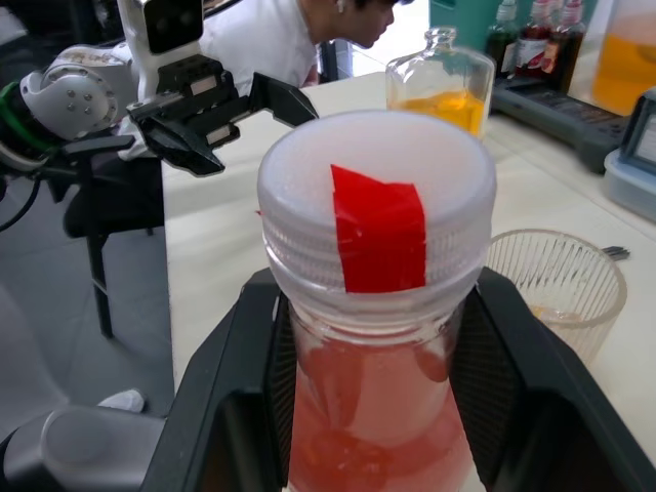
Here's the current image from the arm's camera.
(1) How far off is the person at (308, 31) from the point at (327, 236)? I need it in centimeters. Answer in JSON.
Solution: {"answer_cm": 91.3}
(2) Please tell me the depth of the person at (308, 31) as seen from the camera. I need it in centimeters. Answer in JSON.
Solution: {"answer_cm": 85.2}
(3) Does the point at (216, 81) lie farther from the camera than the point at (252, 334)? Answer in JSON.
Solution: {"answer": true}
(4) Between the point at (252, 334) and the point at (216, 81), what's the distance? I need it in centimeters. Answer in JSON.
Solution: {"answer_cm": 25.0}
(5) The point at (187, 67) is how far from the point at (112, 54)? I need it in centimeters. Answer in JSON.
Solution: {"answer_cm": 8.6}
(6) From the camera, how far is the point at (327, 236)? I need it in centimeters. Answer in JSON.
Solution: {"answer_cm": 5.6}
